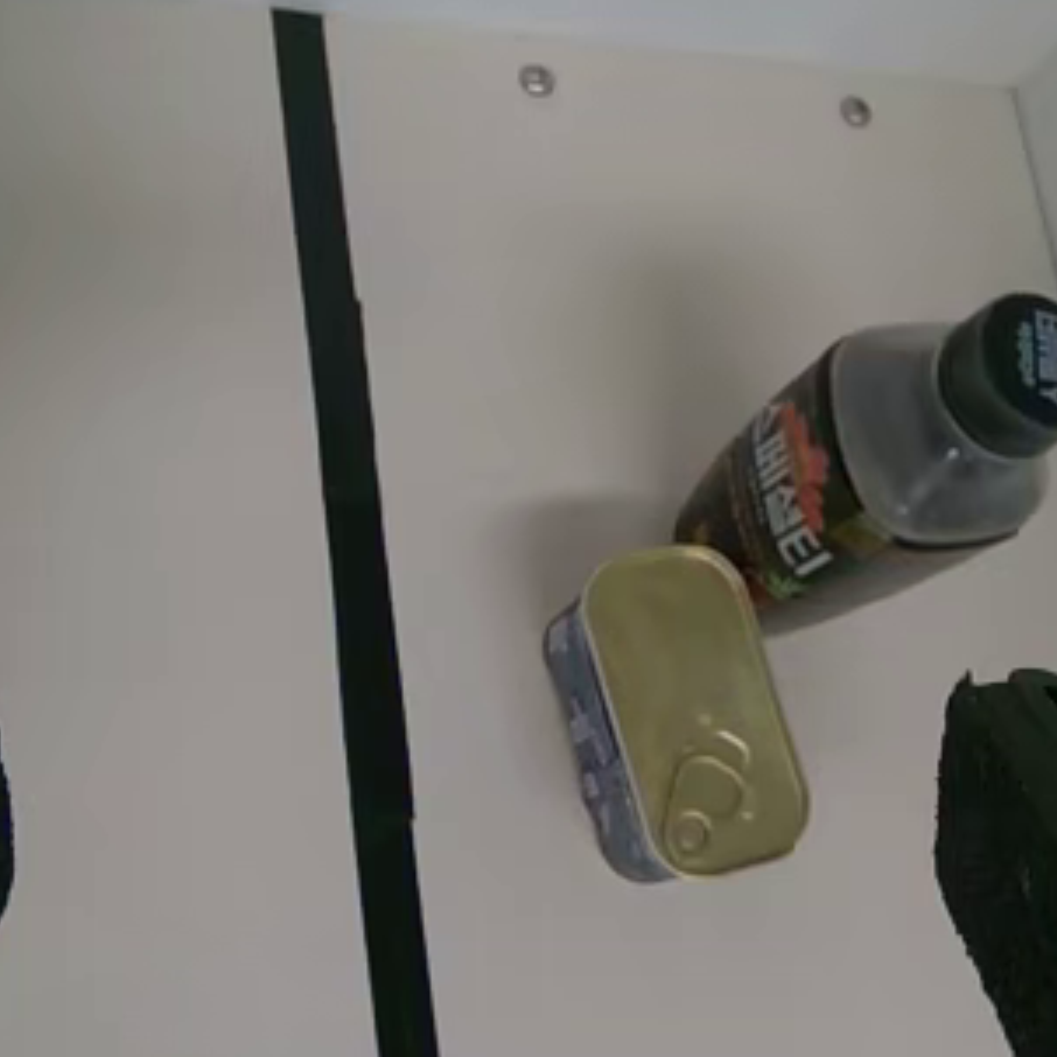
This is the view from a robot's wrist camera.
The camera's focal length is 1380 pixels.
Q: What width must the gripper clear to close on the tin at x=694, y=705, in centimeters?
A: 6.6cm
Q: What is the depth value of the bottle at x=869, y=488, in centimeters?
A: 37.2cm
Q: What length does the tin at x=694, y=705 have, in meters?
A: 0.099m
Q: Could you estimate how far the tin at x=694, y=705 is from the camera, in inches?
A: 16.5in
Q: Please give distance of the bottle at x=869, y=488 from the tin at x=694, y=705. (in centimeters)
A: 8.8cm
